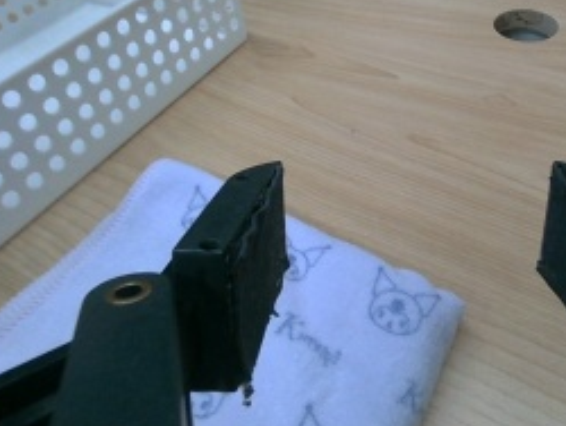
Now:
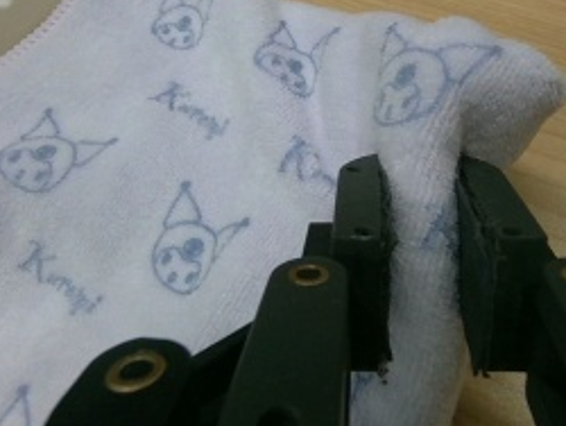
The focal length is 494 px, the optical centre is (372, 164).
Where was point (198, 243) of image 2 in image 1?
hidden
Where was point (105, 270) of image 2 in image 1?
hidden
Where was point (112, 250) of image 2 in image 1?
hidden
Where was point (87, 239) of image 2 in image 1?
hidden
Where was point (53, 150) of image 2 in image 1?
hidden
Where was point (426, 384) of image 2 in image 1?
out of view
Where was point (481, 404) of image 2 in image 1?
out of view
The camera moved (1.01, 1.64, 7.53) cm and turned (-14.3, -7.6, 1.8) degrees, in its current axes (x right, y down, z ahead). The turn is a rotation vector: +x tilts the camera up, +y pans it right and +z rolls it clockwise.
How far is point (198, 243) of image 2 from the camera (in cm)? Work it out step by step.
In image 1: hidden, so can't triangulate
Depth ≈ 10.9 cm
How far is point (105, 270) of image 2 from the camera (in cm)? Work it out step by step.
In image 1: hidden, so can't triangulate
Depth ≈ 11.0 cm
